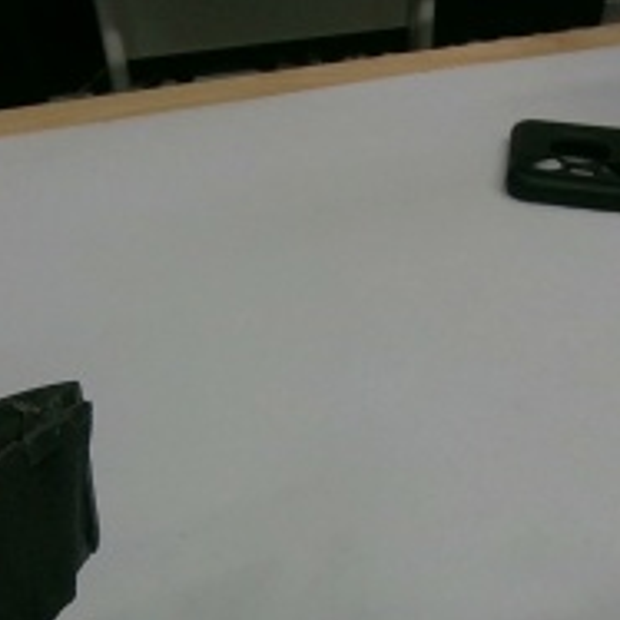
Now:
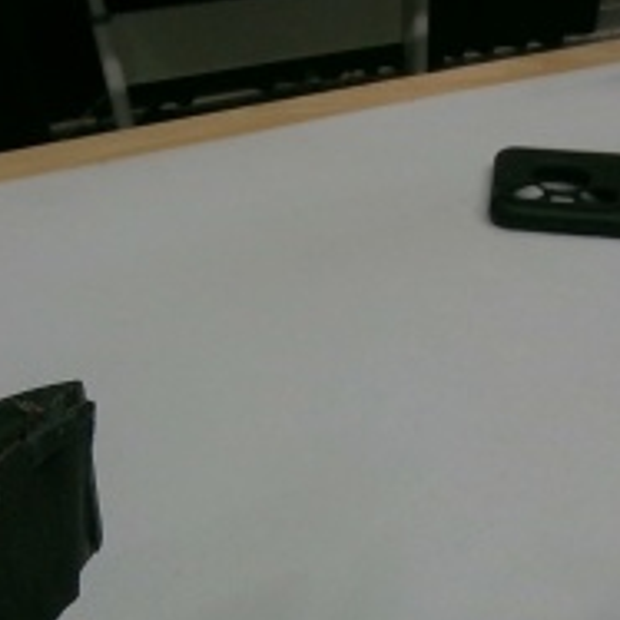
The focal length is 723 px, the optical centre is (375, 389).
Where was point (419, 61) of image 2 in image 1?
[424, 44]
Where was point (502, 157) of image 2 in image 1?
[519, 130]
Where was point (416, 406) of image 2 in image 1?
[432, 373]
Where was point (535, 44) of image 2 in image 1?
[540, 35]
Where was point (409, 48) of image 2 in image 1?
[414, 32]
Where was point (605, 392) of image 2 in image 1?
out of view
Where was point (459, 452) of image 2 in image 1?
[477, 421]
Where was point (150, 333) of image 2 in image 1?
[155, 292]
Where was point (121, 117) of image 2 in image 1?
[120, 91]
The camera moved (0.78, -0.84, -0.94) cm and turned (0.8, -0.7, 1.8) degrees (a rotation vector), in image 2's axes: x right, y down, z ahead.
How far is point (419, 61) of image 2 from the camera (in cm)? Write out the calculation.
Match in image 1: (424, 44)
Lens distortion: small
With the camera's turn undone = (424, 44) rotated by (-0.8, 0.7, -1.8) degrees = (422, 55)
Disparity in y = 55 − 61 = -6 px, too small to triangulate
Depth ≈ 182.7 cm
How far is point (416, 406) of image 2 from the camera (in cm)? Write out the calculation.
Match in image 1: (432, 373)
Lens distortion: small
With the camera's turn undone = (432, 373) rotated by (-0.8, 0.7, -1.8) degrees = (441, 381)
Disparity in x = 441 − 416 = 25 px
Pixels from centre = 441 − 375 = 66 px
Depth = (focal length × move right − pixels from centre × move ahead) ÷ disparity = (723 × 0.78 − 66 × (-0.94)) ÷ 25 = (563.94 − (-62.04)) ÷ 25 = 625.98 ÷ 25 = 25.0 cm
